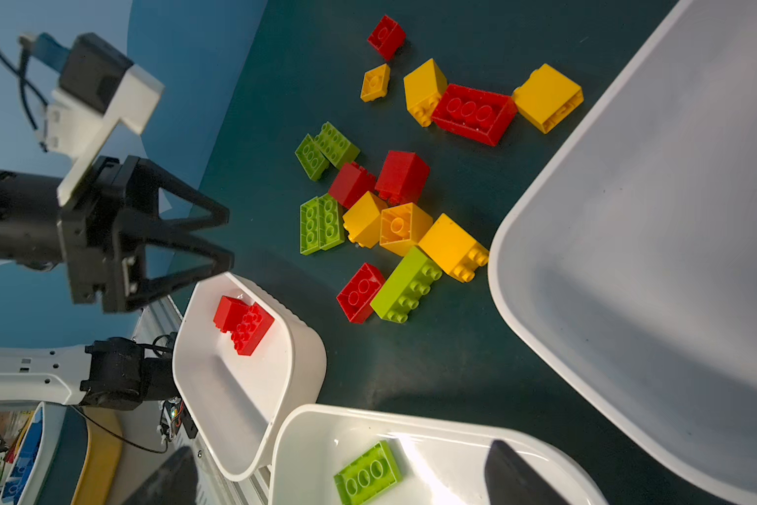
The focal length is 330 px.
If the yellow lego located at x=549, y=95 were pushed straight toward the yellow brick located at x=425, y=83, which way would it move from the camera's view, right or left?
left
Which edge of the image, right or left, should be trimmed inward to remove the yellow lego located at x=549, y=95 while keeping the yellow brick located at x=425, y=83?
right
